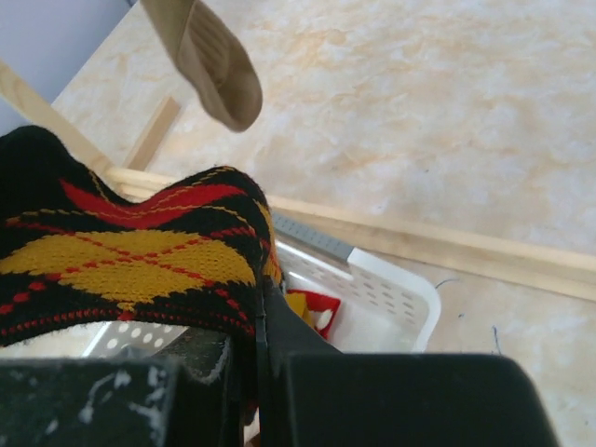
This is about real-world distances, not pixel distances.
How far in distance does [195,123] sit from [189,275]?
457 mm

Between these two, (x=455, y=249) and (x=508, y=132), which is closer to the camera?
(x=455, y=249)

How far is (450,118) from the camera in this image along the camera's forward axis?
0.397 meters

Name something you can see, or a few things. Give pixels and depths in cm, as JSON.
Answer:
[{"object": "white perforated basket", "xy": [392, 289], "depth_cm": 26.0}]

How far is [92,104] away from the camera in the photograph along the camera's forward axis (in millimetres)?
616

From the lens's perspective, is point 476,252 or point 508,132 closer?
point 476,252

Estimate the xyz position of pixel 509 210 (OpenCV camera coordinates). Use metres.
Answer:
(0.170, -0.010, 0.337)

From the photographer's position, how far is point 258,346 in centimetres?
8.3

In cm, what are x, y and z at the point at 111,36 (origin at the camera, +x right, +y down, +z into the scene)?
(-34.1, -34.1, 70.8)

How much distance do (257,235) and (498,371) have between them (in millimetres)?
93

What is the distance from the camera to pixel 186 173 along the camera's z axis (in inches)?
18.57

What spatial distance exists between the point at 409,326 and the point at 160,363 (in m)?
0.292

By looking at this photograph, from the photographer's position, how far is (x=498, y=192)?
348mm

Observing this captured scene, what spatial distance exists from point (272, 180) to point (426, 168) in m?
0.153

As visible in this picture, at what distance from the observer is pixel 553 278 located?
28.7 centimetres

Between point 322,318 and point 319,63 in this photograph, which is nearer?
point 322,318

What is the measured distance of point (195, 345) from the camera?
0.266ft

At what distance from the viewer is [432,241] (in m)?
0.301
